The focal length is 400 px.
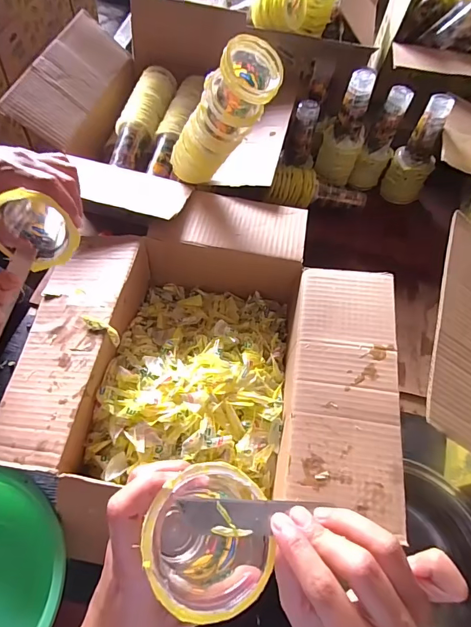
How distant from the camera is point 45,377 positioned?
1.562 ft

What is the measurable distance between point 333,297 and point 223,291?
182 millimetres

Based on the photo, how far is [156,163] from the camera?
0.706m

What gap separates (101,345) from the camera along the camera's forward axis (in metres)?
0.485

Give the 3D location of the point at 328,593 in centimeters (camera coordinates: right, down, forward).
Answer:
(4.4, 13.3, 19.3)

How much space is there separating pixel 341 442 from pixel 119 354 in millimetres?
303

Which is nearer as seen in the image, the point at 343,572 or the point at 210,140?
the point at 343,572

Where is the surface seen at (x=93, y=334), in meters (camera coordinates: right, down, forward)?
(-0.179, 0.026, 0.492)

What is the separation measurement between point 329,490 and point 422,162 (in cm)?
65.7

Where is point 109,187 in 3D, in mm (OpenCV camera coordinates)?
(-190, -188, 592)

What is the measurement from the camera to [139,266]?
0.570 m

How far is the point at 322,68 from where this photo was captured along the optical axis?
776 mm

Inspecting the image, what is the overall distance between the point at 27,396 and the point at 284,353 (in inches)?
13.61

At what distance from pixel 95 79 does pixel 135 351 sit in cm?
56.3

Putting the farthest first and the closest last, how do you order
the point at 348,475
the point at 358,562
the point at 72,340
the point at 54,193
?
the point at 72,340, the point at 348,475, the point at 54,193, the point at 358,562

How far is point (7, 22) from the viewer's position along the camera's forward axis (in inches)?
46.98

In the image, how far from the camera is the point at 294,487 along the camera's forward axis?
42.1 cm

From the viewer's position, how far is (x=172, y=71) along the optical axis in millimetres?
866

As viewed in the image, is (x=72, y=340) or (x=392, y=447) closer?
(x=392, y=447)

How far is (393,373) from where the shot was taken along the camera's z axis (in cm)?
48.0

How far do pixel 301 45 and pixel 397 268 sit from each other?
1.667 ft

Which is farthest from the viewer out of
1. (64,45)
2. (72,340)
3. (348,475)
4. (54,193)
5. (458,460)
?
(64,45)
